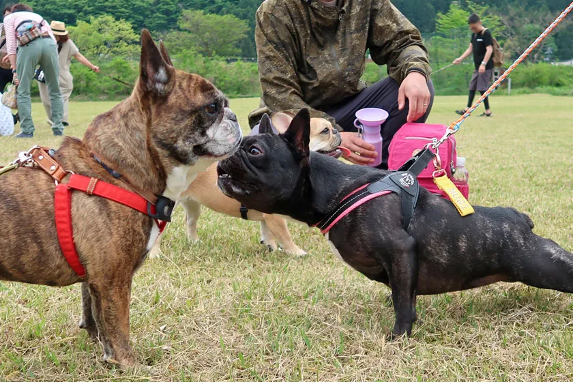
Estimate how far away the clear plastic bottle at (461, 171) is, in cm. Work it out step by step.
Opposite edges: (464, 157), (460, 181)
Actual size ≈ 16.2 cm
Apparent size = √((464 − 460)² + (181 − 157)²) = 24 px
Focal length ≈ 550 px
Depth = focal length × actual size / apparent size = 550 × 16.2 / 24 = 371.2 cm
